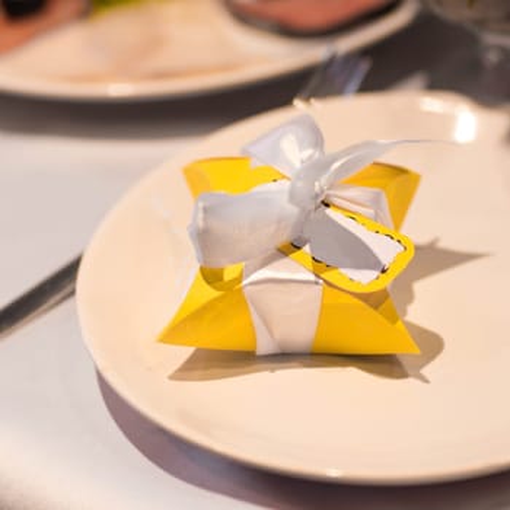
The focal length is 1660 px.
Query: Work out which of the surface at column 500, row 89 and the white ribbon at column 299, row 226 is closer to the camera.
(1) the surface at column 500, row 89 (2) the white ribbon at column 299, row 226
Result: (2) the white ribbon at column 299, row 226
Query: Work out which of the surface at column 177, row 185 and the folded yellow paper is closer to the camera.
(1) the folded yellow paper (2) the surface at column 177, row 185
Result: (1) the folded yellow paper
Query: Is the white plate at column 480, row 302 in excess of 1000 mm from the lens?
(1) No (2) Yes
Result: (1) No
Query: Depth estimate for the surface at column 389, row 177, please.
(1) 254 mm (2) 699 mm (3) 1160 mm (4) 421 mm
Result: (2) 699 mm
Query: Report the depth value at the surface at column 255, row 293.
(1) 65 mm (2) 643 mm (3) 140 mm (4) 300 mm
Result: (2) 643 mm
